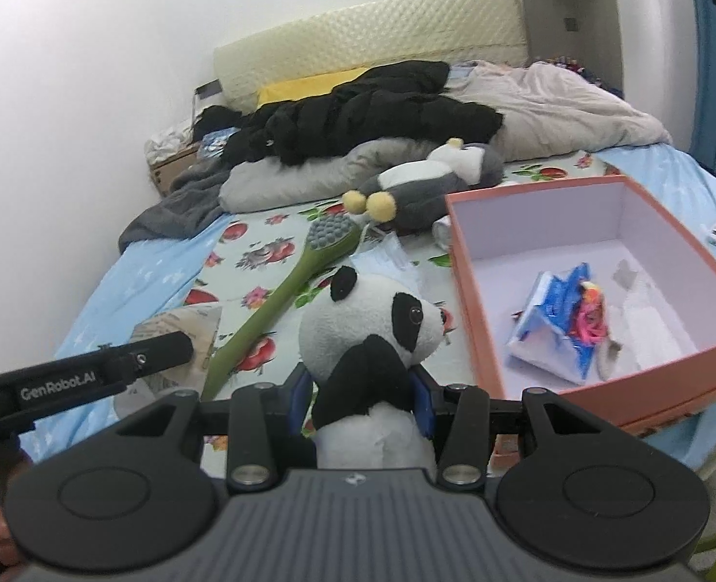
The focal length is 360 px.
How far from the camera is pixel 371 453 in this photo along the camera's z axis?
9.6cm

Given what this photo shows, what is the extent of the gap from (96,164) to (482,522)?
1943 mm

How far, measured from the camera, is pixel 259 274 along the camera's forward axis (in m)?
0.666

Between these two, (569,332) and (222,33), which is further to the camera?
(222,33)

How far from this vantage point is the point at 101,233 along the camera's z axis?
4.530 ft

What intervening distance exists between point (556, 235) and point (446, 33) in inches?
69.18

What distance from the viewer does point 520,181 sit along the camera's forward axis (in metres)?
0.710

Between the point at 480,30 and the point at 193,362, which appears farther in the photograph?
the point at 480,30

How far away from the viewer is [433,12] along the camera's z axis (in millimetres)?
1537

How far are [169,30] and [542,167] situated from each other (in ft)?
7.481

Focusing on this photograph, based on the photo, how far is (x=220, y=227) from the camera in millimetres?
871

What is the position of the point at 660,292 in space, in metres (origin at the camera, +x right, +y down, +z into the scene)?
(0.440, 0.005, 0.386)

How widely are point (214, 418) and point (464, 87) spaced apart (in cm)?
129.5

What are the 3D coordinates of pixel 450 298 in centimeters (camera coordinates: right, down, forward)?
(13.3, 1.1, 50.6)

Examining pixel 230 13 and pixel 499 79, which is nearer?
pixel 499 79

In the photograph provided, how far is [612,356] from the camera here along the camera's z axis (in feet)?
1.113

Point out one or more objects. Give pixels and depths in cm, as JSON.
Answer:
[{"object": "orange open box", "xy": [478, 295], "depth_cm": 32.3}, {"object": "blue packet", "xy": [560, 320], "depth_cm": 33.9}, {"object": "panda plush", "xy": [376, 334], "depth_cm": 12.2}]

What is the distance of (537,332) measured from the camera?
13.96 inches
